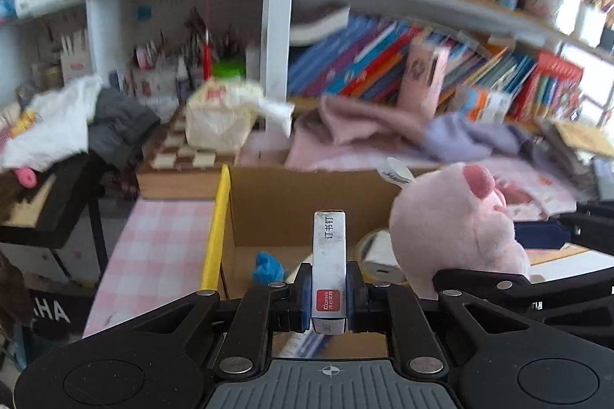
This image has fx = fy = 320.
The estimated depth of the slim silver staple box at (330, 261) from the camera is 13.2 cm.
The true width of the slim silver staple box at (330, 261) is 1.4 cm.
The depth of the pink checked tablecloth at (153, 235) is 37.2 cm.
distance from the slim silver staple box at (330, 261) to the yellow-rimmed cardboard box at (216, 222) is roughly 14.8 cm
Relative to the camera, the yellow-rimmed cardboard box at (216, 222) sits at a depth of 24.8 cm.
